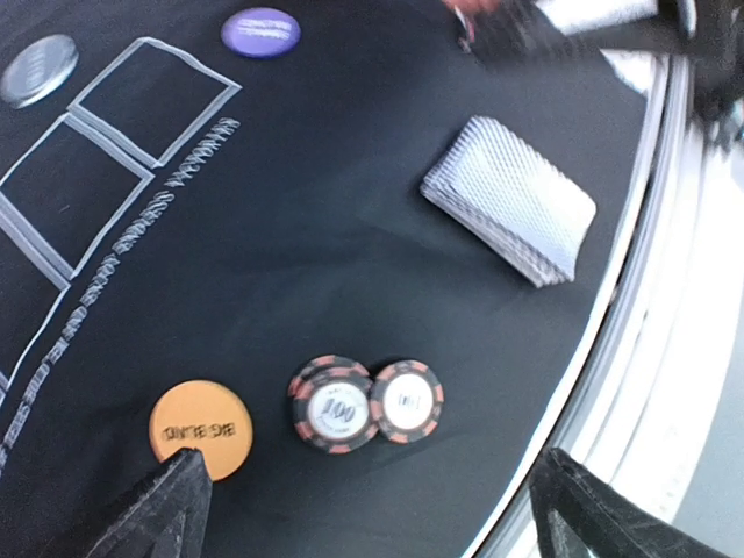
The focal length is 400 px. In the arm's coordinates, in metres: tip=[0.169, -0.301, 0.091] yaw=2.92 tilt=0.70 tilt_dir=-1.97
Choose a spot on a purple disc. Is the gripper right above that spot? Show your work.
Purple disc: at (259, 31)
Going straight down, the gripper lands at: (343, 430)
Gap right in the picture ≈ -0.061 m
Gap up in the picture ≈ 0.238 m
Picture right, in the arm's axes = (cos(yaw), sin(yaw)) = (cos(2.92), sin(2.92)) = (-0.976, 0.220)
Picture up, in the arm's axes = (-sin(yaw), cos(yaw)) = (-0.220, -0.976)
Move = gap right * picture right + gap up * picture up = -0.061 * (-0.976, 0.220) + 0.238 * (-0.220, -0.976) = (0.007, -0.246) m
Target = tip + move = (0.169, -0.301) + (0.007, -0.246) = (0.176, -0.547) m
Length of the move = sqrt(0.007^2 + (-0.246)^2) = 0.246 m
Lined up (within 0.02 m)? 0.246 >= 0.02, so no
